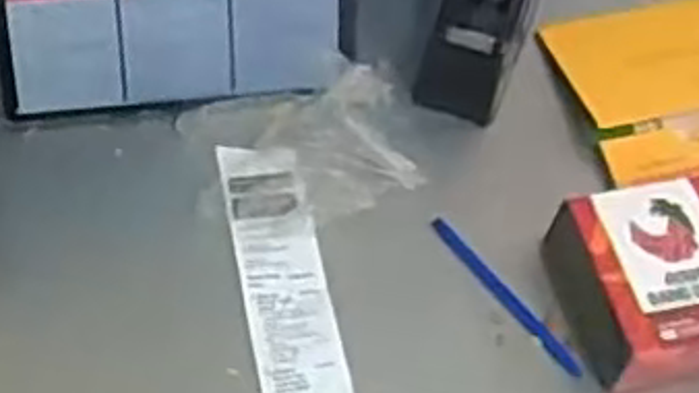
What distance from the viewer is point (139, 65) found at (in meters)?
0.807

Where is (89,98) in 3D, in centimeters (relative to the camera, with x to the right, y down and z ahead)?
(-18.0, -6.8, 81.5)

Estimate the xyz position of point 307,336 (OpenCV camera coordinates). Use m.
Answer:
(-0.028, 0.088, 0.762)

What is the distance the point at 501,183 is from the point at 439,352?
0.140 m

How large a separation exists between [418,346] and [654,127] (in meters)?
0.235

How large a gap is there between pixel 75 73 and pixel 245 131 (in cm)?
12.4

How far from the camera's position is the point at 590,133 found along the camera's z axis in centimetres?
85.5

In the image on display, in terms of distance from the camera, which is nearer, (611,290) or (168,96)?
(611,290)

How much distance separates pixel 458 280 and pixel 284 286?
0.379 feet

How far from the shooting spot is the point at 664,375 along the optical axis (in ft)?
2.408

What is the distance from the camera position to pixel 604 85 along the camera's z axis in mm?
864

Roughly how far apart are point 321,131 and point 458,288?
0.135 meters

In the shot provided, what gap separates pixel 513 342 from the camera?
2.567 ft

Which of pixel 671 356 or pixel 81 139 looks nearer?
pixel 671 356

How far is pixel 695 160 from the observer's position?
847mm

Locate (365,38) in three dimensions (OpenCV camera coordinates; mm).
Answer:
(11, -114, 860)

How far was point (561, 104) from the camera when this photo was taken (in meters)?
0.862

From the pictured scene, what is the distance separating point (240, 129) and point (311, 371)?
17.7cm

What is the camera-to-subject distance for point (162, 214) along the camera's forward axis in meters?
0.800

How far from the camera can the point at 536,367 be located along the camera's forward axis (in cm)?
77.6
